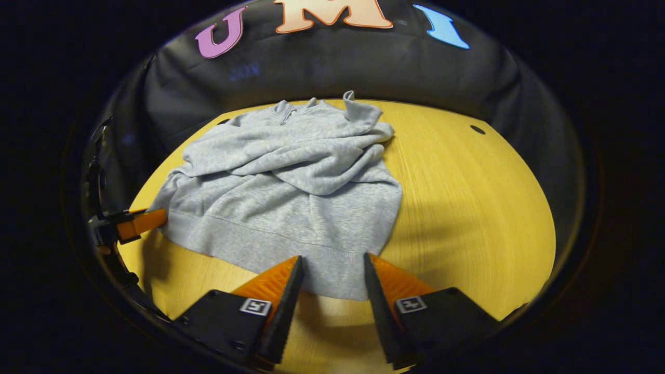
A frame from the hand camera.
Tell me the distance from the camera to the yellow wooden worktop @ (468, 208). Tell me briefly. -> 17.1 cm, roughly.
Find the real distance, not the image one, between the grey fleece pullover @ (291, 181) and the yellow wooden worktop @ (468, 208). Answer in a sentence. -> I'd say 23.8 cm.
What distance separates the surface at (249, 192) from the surface at (330, 156)? Tell me briefly. -> 11.5 cm or so.
farther from camera: the grey fleece pullover @ (291, 181) or the surface at (242, 89)? Answer in a sentence. -> The surface at (242, 89) sits farther back.
How big is the depth gap between the surface at (224, 101) and the surface at (249, 192)? Tell me briefly. -> Roughly 27.3 cm.
Of the surface at (330, 156) and the surface at (238, 124), is the latter farther from the camera? -> yes
